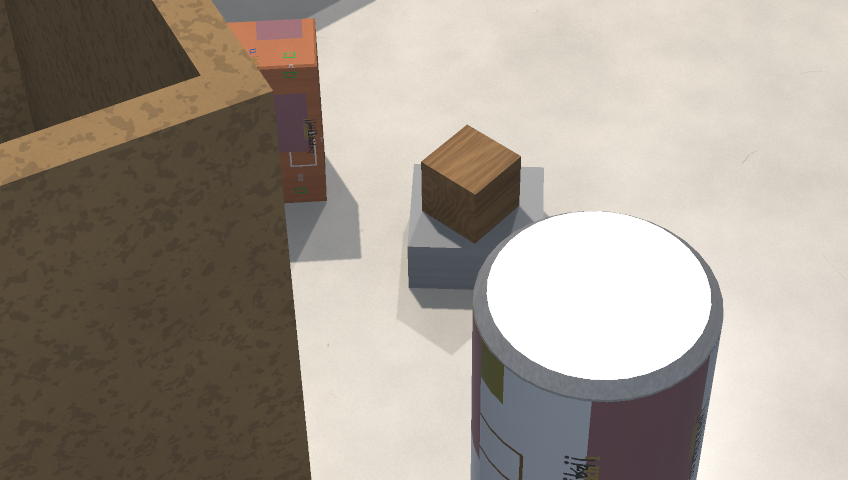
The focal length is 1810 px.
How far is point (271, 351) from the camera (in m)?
0.499
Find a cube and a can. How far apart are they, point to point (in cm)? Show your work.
Cube: at (470, 183), depth ≈ 65.1 cm
Can: at (592, 352), depth ≈ 51.9 cm
Difference across the image ≈ 6.1 cm
Depth difference = 65.1 - 51.9 = 13.2 cm
Total distance = sqrt(difference across the image^2 + depth difference^2) = sqrt(6.1^2 + 13.2^2) = 14.5 cm
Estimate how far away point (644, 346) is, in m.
0.520
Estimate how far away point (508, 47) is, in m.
0.775
